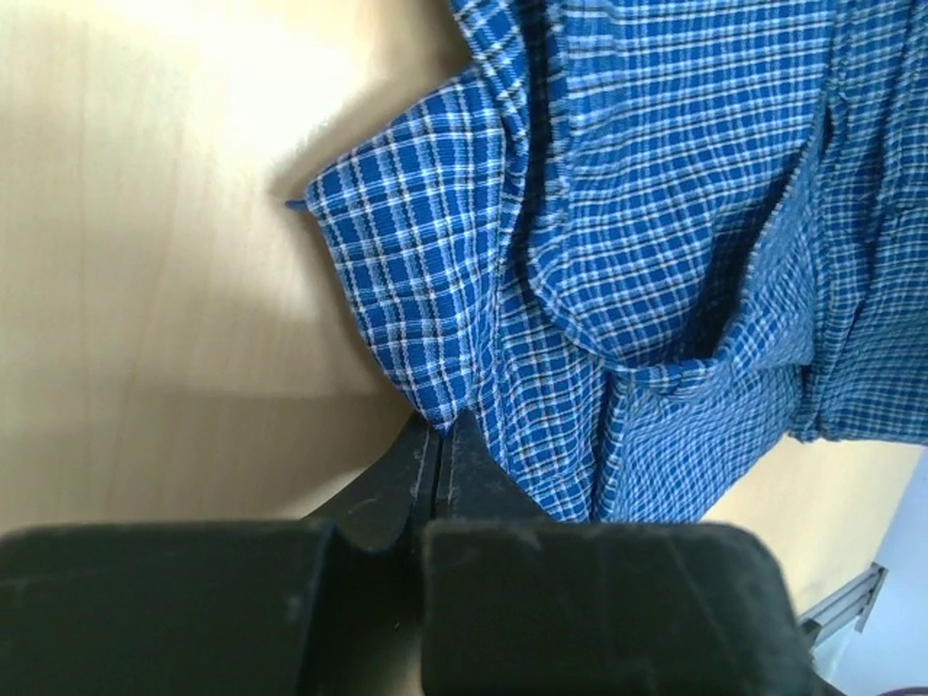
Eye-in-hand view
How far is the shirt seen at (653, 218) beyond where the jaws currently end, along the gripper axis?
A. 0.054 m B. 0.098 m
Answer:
A
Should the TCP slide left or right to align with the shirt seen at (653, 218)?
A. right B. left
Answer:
A
